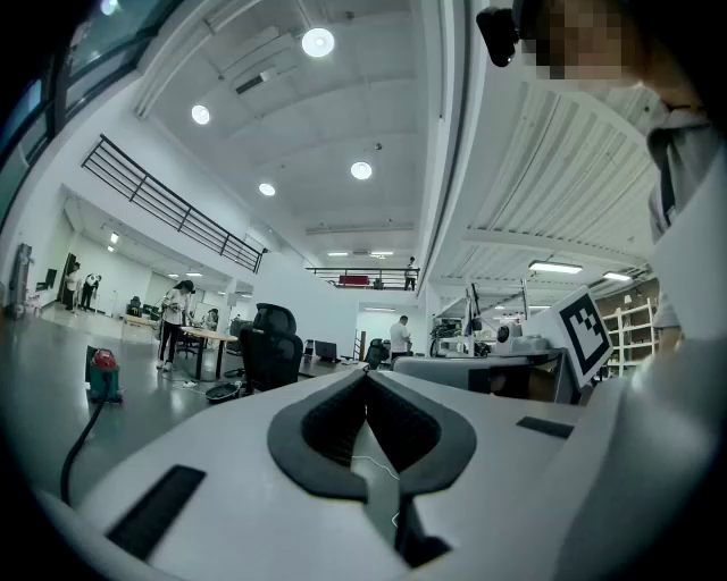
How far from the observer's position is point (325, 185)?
5355 mm

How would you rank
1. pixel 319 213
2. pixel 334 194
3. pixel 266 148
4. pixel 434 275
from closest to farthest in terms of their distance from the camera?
pixel 434 275 < pixel 266 148 < pixel 334 194 < pixel 319 213

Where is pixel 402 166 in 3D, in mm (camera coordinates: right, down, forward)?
(1119, -3560, 4381)

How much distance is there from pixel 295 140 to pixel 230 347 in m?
6.380

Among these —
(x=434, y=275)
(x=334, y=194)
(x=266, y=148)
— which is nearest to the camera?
(x=434, y=275)

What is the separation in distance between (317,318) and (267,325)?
163.43 inches

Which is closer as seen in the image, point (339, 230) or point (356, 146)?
point (356, 146)

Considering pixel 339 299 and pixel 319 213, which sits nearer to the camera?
pixel 339 299

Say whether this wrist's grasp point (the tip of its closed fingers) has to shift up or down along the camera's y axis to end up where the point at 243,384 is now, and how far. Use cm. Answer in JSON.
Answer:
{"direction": "down", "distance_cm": 132.0}

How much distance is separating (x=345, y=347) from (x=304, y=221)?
5.948m

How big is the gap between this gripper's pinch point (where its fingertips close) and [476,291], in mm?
1641

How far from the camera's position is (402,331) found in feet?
11.596

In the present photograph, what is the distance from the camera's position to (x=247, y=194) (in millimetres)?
4982

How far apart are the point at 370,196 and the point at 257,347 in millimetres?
6070

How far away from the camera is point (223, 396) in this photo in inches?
62.85

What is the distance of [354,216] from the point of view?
6859mm

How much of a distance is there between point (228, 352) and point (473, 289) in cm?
610.5

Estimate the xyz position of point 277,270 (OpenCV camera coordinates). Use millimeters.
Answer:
(-3057, -591, 5687)

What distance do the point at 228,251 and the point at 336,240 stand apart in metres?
5.105

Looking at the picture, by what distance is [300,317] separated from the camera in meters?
4.979

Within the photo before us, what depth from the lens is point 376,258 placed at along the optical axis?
31.175 feet

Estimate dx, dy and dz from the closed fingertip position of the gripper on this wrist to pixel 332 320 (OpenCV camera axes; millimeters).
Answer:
(-930, 902, 4725)

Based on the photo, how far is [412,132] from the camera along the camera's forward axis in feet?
11.008

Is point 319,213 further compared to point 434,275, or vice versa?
point 319,213

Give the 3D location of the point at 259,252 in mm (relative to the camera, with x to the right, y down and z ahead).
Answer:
(-4151, -1385, 6145)

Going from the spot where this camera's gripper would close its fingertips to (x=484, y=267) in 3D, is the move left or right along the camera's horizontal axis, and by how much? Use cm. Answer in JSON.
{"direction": "right", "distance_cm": 254.9}

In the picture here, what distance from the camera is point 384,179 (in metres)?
4.924
